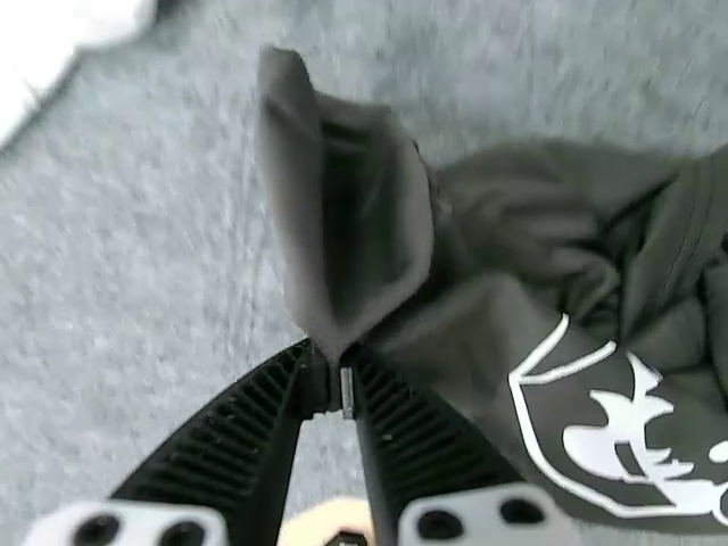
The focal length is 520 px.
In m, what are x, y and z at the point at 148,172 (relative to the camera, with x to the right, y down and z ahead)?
(-0.095, -0.045, 0.243)

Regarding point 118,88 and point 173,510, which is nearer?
point 173,510

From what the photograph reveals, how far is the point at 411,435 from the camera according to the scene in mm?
96

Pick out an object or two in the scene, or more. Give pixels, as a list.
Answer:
- shirt (354,217)

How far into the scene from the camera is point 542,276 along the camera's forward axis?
0.698 feet

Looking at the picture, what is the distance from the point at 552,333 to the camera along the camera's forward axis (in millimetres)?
207

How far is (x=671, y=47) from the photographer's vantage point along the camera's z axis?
0.218 metres

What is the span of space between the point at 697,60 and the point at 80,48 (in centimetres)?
26.7

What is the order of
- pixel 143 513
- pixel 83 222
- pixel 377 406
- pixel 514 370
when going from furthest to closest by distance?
1. pixel 83 222
2. pixel 514 370
3. pixel 377 406
4. pixel 143 513

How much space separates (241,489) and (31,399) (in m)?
0.247

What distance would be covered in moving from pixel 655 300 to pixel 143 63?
24.2 centimetres

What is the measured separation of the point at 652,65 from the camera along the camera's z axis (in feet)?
0.723

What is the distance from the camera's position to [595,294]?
212 mm

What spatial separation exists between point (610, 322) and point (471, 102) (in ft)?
0.363

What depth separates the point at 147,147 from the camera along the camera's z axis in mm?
240

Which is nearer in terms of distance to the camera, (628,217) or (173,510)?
(173,510)

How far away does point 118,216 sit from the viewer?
24.9cm

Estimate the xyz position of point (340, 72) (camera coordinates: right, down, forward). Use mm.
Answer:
(-5, -87, 229)
